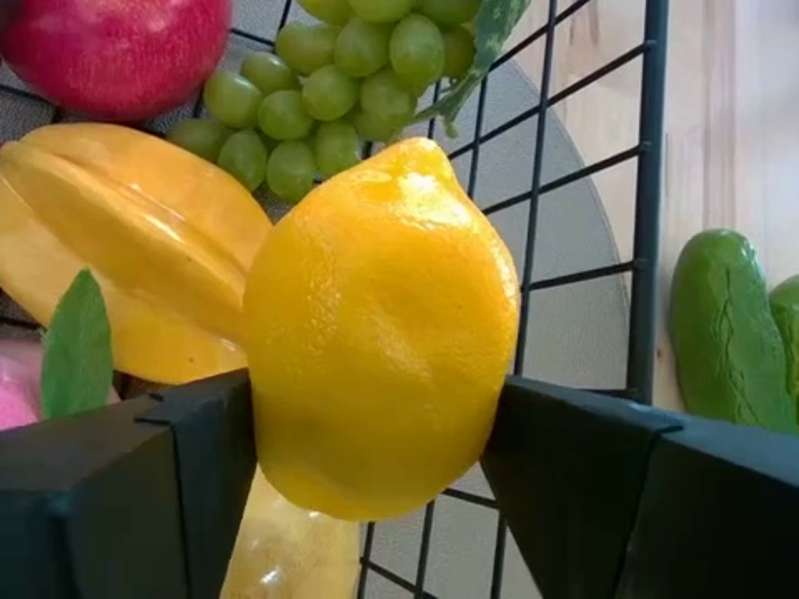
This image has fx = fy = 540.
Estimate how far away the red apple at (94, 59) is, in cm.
15.9
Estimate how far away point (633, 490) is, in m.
0.061
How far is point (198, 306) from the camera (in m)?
0.158
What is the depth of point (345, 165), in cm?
19.2
